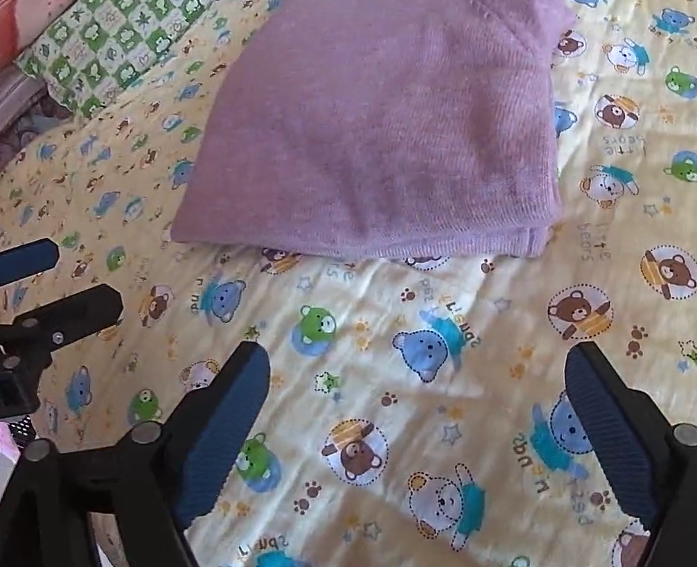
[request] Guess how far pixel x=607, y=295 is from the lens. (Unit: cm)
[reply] In camera coordinates, pixel x=607, y=295 has a depth of 16.8 centimeters.
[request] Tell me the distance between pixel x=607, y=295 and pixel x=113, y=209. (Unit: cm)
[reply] From pixel x=607, y=295 to pixel x=113, y=209 it is 40.9 centimeters.
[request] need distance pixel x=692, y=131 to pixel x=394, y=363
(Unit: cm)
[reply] The straight-line distance between pixel x=692, y=131 and pixel x=394, y=363 is 22.6 centimeters.
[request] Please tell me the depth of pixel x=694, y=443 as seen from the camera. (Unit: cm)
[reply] The camera's distance to pixel x=694, y=443 comes out to 5.8 centimeters.
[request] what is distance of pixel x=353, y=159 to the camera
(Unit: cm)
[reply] Relative to the camera, pixel x=353, y=159 sits at a depth of 19.4 centimeters.
